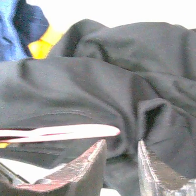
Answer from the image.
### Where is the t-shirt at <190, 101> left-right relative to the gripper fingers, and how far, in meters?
right: 0.075 m

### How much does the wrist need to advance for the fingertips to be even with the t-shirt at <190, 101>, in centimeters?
approximately 8.0 cm

